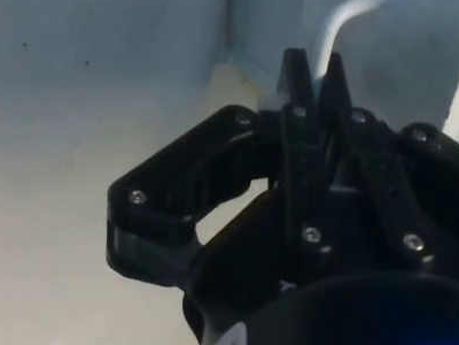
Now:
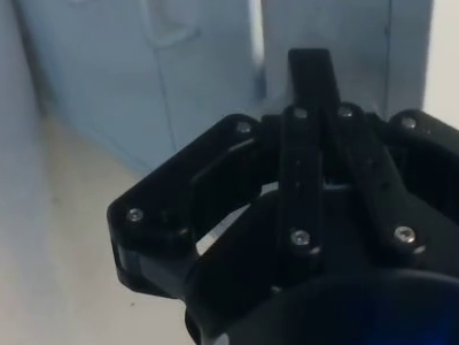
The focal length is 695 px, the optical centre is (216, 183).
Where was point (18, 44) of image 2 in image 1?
out of view
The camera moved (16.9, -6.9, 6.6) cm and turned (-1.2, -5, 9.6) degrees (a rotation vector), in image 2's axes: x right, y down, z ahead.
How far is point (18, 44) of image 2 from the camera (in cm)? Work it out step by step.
Match in image 1: out of view, so can't triangulate
Estimated depth ≈ 51.1 cm
